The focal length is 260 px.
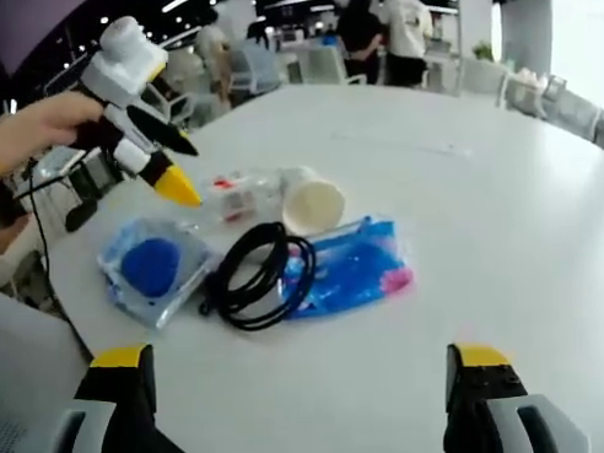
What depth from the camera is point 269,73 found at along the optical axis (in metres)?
2.615

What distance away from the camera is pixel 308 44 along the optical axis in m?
2.774

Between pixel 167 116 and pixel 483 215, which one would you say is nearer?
pixel 483 215

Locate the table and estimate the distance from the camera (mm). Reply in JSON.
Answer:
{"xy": [513, 226], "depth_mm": 270}

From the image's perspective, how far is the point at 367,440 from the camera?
13.5cm

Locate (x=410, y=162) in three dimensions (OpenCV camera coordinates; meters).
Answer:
(0.188, -0.112, 0.416)

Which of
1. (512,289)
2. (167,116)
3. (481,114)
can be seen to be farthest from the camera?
(167,116)

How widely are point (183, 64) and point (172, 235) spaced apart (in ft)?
10.276

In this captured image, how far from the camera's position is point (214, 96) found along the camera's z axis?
8.450 ft

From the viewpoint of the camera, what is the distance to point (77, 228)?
405mm

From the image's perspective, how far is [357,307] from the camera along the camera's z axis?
0.737 ft

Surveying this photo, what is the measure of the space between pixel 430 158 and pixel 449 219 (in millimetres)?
173

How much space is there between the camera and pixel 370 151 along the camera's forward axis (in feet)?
1.505

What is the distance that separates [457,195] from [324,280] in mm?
247

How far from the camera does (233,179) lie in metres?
0.324

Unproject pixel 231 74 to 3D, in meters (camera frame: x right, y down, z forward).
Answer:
(-0.807, -1.768, 2.566)

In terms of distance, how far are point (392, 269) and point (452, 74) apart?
2.893m

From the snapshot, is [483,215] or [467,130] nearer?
[483,215]
